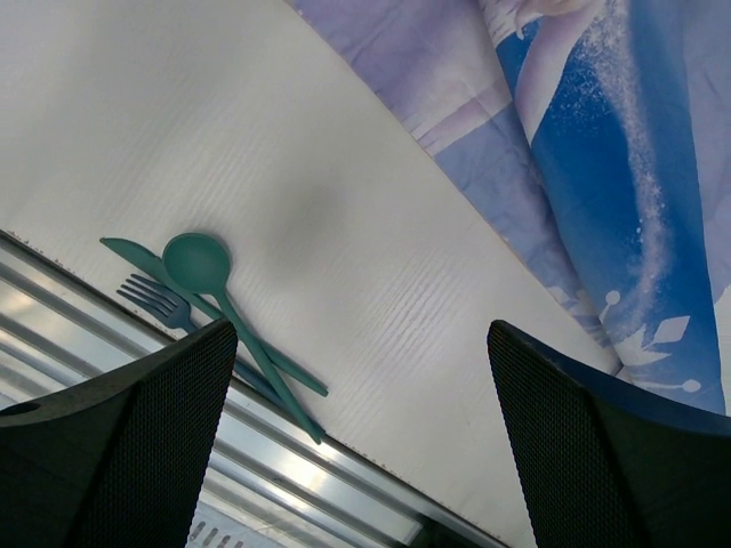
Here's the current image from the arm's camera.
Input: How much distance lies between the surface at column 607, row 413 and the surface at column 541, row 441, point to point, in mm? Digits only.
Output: 32
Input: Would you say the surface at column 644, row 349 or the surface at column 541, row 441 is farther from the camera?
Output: surface at column 644, row 349
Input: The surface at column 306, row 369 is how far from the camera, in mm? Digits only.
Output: 326
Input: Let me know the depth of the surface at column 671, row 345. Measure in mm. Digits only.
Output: 295
